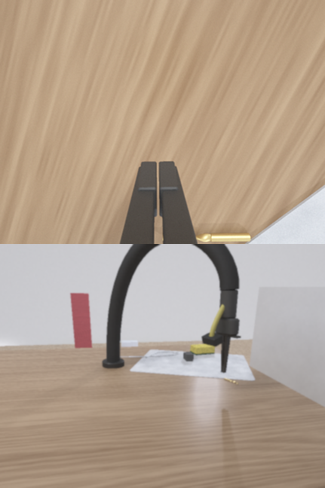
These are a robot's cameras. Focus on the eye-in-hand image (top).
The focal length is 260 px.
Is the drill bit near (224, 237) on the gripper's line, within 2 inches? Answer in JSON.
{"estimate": false}
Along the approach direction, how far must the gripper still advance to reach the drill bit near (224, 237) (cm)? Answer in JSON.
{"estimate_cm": 5.1}
